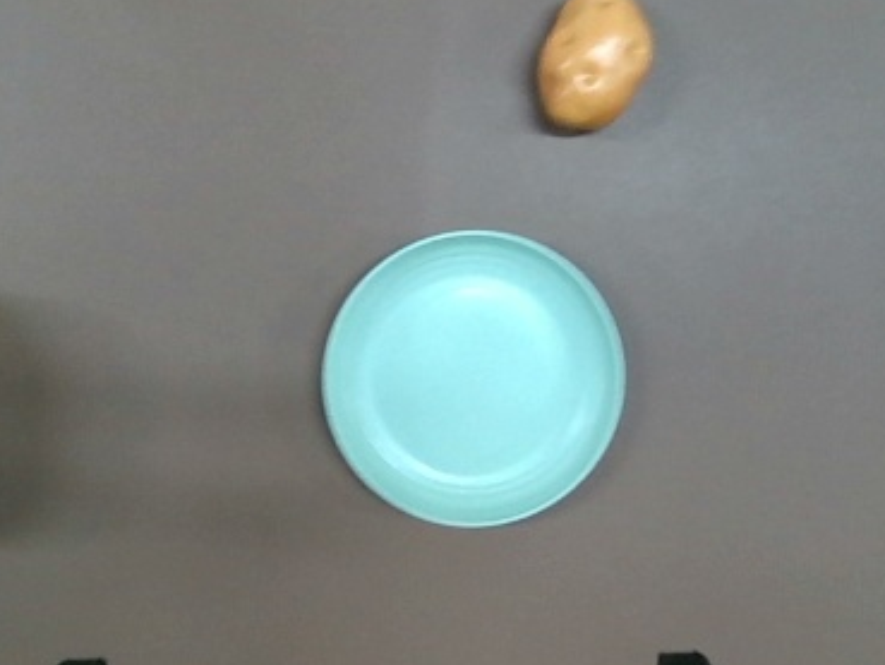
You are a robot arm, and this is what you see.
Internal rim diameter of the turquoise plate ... 186 mm
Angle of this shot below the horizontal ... 85°
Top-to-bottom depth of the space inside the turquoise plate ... 16 mm
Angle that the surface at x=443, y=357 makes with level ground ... 1°
